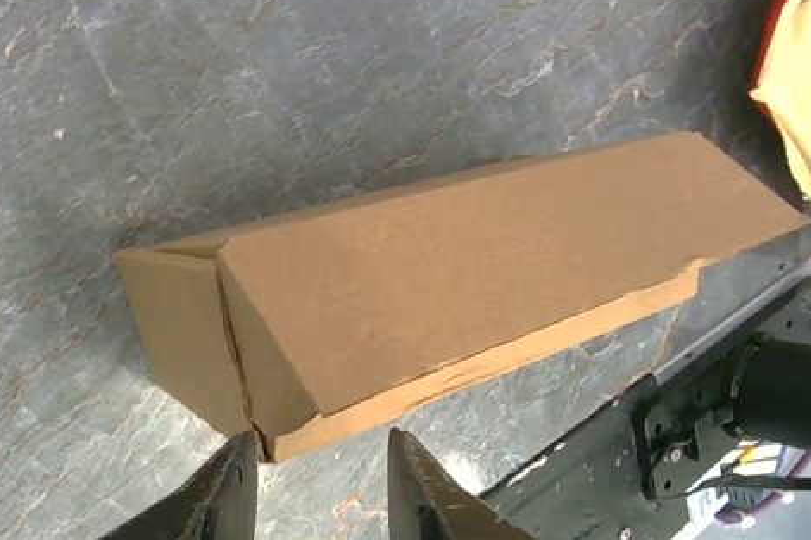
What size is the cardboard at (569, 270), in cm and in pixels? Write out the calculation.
Physical size ≈ 21.2 cm
Opposite edges: (151, 366), (802, 217)
Apparent size = √((802 - 151)² + (366 - 217)²) = 668 px
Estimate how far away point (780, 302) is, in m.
0.44
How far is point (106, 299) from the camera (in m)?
0.23
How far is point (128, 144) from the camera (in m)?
0.23
